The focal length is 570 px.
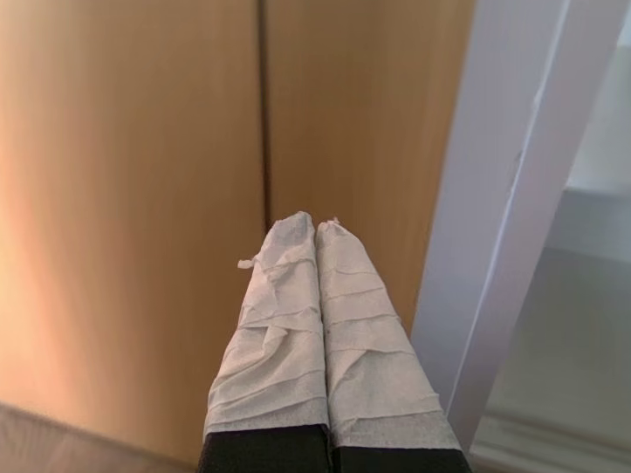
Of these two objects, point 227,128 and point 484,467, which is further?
point 484,467

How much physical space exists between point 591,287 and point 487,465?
0.453 meters

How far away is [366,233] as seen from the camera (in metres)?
0.650

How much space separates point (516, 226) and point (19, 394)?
0.959 metres

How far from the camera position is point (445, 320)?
31.81 inches

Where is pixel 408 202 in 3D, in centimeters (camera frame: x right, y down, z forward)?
(9.8, -3.6, 61.9)

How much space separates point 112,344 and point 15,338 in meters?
0.220

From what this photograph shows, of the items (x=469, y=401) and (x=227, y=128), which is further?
(x=469, y=401)

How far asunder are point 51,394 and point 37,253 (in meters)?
0.351

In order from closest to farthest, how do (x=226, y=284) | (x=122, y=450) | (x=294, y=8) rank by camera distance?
(x=294, y=8)
(x=226, y=284)
(x=122, y=450)

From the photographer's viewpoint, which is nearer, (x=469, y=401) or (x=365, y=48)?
(x=365, y=48)

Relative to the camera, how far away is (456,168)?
68.9 cm

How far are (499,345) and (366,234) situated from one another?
0.951 ft

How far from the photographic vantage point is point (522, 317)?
1073 millimetres

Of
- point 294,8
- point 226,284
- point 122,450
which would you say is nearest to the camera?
point 294,8

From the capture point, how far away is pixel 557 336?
105.5 cm

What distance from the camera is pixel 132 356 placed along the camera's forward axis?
917mm

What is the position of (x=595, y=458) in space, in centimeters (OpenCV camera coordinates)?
(42.2, 33.8, 88.5)

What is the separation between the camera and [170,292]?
0.810 metres

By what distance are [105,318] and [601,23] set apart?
76.5cm

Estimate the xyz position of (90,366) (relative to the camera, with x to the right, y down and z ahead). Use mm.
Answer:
(-402, 233, 964)

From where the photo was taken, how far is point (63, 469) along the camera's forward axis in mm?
981

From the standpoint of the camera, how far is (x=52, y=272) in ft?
2.825
